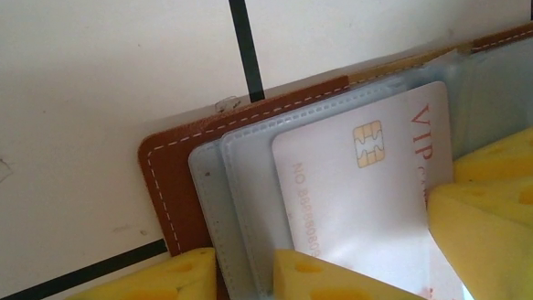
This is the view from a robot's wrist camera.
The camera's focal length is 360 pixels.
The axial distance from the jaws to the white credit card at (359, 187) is 11 mm.
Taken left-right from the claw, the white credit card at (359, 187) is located 31 mm to the right.
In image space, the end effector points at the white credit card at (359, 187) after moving up.
